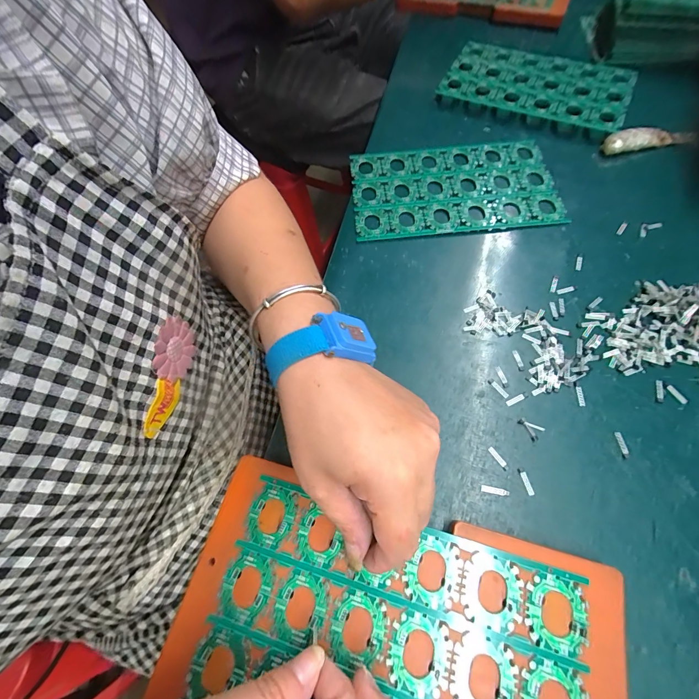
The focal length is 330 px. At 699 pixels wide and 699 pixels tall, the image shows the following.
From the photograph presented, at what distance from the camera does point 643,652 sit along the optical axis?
18.5cm

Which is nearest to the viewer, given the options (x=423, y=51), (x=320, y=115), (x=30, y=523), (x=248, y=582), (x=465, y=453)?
(x=30, y=523)

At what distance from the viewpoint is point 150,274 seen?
0.617 ft

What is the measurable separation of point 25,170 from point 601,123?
520 mm

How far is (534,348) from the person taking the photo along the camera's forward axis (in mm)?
269

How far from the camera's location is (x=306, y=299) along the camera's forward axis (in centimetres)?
21.3

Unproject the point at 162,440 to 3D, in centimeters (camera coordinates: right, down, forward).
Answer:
(-11.7, 5.7, 20.8)

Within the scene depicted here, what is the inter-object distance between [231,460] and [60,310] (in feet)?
0.575

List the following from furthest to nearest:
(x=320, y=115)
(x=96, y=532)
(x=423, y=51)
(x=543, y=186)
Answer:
(x=320, y=115)
(x=423, y=51)
(x=543, y=186)
(x=96, y=532)

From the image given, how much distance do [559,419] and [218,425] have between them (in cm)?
26.0

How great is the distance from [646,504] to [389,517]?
192 mm

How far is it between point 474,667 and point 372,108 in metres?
0.697

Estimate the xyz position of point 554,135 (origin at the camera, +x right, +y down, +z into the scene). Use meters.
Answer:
(0.245, -0.255, 0.396)

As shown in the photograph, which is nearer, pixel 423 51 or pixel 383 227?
pixel 383 227

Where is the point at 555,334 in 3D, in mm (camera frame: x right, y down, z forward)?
(170, -12, 274)

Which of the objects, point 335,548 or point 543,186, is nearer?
point 335,548

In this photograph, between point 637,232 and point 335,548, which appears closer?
point 335,548

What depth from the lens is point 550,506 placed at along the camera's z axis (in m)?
0.219

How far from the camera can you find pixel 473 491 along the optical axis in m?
0.226

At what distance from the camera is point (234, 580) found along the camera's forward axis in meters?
0.200

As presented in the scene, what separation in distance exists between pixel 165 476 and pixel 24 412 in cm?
9.9

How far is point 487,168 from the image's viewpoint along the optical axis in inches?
14.28

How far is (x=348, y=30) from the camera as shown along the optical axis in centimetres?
67.7
